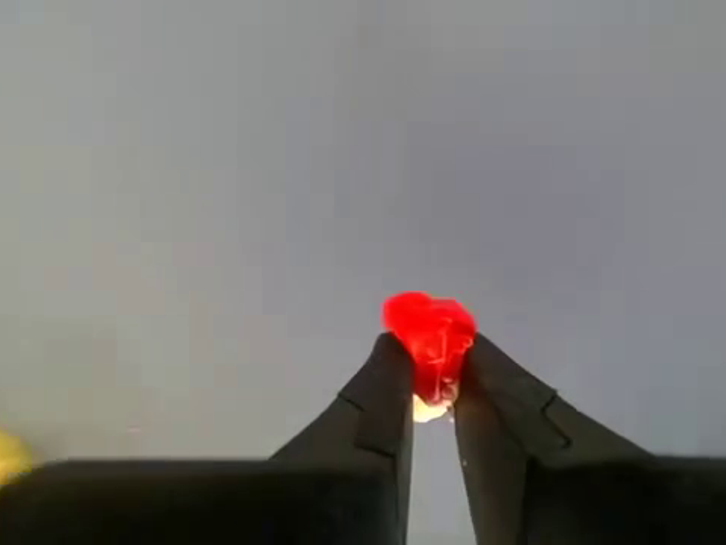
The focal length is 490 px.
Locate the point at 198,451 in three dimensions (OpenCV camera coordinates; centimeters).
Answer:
(-6.3, 6.9, 19.0)

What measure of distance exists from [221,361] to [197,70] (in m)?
0.094

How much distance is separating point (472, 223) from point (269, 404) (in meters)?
0.096

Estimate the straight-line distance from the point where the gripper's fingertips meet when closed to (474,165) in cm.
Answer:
5.5

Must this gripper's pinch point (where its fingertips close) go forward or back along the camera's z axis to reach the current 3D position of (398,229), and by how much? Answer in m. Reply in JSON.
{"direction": "forward", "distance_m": 0.034}

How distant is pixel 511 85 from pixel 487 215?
0.112ft

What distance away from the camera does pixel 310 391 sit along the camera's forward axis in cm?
17.0

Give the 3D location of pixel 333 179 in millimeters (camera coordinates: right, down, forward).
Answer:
(-8, -27, 141)

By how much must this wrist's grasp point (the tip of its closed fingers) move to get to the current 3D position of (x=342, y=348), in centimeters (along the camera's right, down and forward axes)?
(-2.1, 0.7, 5.2)

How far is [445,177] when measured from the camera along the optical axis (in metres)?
0.135

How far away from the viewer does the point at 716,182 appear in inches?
4.76

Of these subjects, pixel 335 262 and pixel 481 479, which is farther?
pixel 335 262

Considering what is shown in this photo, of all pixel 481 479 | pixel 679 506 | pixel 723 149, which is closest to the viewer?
pixel 679 506

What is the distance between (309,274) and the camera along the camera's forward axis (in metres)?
0.154

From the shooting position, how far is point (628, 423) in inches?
5.91

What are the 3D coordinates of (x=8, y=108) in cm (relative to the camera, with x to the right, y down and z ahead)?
(-10.9, -5.1, 15.4)

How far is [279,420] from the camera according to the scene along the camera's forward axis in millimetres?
177

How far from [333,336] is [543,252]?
0.070m

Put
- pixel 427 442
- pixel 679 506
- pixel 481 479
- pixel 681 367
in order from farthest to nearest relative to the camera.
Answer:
pixel 427 442, pixel 681 367, pixel 481 479, pixel 679 506

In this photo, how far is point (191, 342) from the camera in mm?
173

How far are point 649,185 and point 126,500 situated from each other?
0.133 metres

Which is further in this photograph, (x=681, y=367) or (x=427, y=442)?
(x=427, y=442)

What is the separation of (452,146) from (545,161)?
0.081ft

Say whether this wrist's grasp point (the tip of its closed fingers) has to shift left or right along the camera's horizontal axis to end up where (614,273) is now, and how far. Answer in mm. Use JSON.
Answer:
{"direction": "right", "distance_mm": 56}

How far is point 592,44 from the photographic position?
0.116 metres

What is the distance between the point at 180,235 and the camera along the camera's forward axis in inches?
6.22

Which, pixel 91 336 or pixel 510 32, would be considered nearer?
pixel 510 32
